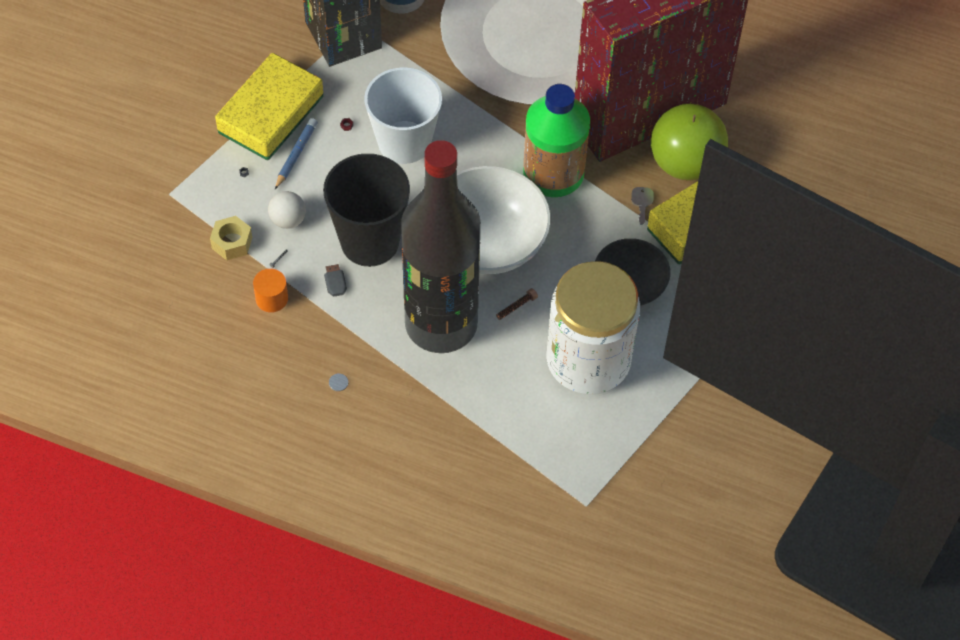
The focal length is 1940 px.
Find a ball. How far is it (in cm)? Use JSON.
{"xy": [286, 209], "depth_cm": 203.3}
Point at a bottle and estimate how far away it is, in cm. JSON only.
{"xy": [556, 142], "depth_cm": 200.6}
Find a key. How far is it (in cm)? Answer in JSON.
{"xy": [642, 200], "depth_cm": 208.7}
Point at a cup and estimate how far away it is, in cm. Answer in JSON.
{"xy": [403, 112], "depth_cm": 212.3}
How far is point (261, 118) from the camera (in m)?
2.099
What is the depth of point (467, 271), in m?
1.872
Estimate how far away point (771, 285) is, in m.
1.655
